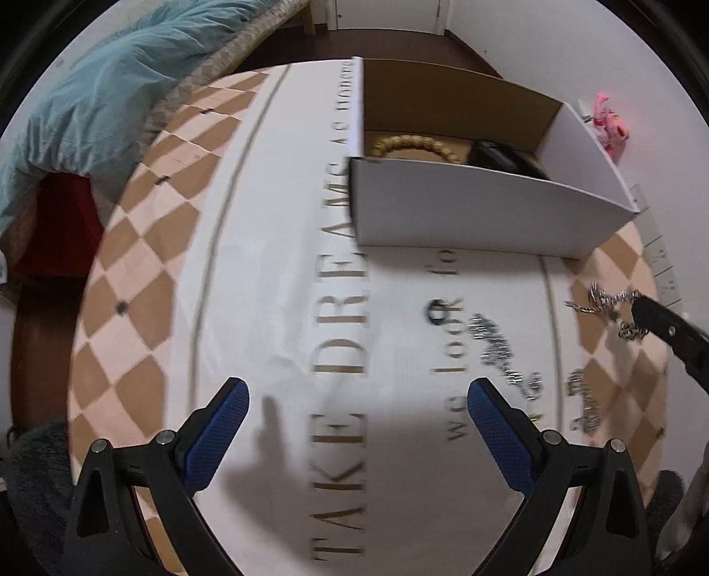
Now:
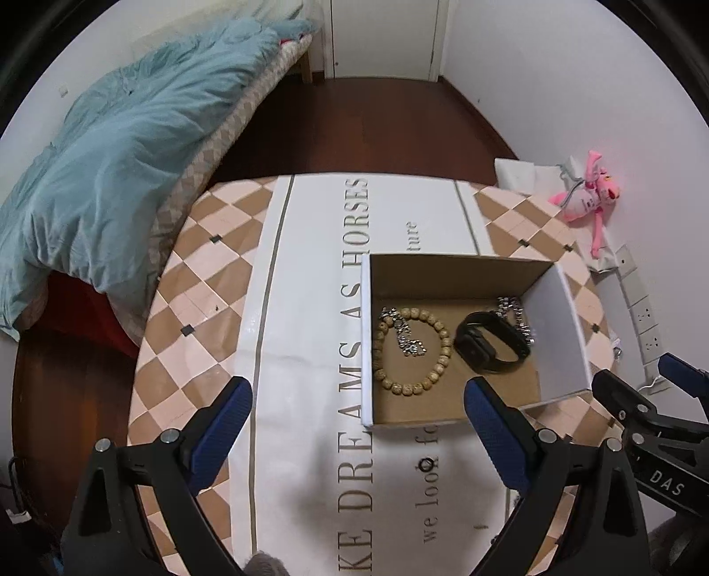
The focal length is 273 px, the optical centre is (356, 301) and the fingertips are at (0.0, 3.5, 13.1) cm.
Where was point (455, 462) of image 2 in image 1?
[482, 306]
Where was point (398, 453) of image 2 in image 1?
[404, 285]
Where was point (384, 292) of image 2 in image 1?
[380, 122]
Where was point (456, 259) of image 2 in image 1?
[462, 74]
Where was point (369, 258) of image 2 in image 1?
[361, 65]
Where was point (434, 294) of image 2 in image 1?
[439, 130]
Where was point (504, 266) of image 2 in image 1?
[517, 93]
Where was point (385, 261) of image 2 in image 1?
[380, 70]
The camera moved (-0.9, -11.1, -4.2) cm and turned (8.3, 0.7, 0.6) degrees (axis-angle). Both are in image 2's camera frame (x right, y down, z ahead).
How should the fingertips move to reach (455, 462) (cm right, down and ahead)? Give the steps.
In image 1: (482, 306)
Lens distortion: too large to triangulate
Depth by eye ≈ 18.9 cm
Right of the camera ≈ 8.3 cm
Down from the camera ≈ 13.5 cm
Offset = (right, down, depth) - fingertips = (8.3, 13.5, 18.9) - (0.0, 3.5, 13.1) = (8.3, 10.0, 5.8) cm
Between the fingers? no
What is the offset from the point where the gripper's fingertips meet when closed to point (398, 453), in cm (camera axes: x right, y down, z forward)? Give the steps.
In image 1: (404, 285)
Lens distortion: too large to triangulate
Depth by eye ≈ 19.5 cm
Right of the camera ≈ 3.4 cm
Down from the camera ≈ 12.3 cm
Offset = (right, down, depth) - fingertips = (3.4, 12.3, 19.5) - (0.0, 3.5, 13.1) = (3.4, 8.8, 6.4) cm
Between the fingers? no
